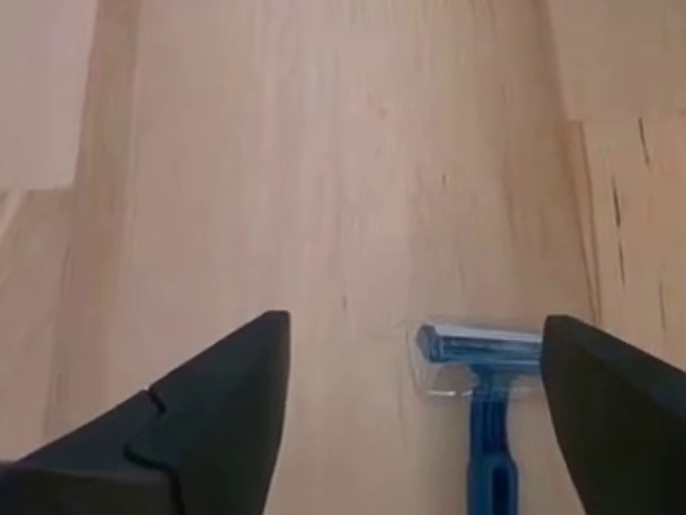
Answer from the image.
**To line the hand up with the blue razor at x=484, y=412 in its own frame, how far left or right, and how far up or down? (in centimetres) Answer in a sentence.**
It's 1.7 centimetres to the right and 4.0 centimetres down in the gripper's frame.

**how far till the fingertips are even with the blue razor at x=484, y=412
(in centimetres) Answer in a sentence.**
Along where the gripper points, the separation between its tips and the blue razor at x=484, y=412 is 3.2 centimetres.

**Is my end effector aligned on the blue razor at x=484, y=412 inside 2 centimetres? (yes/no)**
no

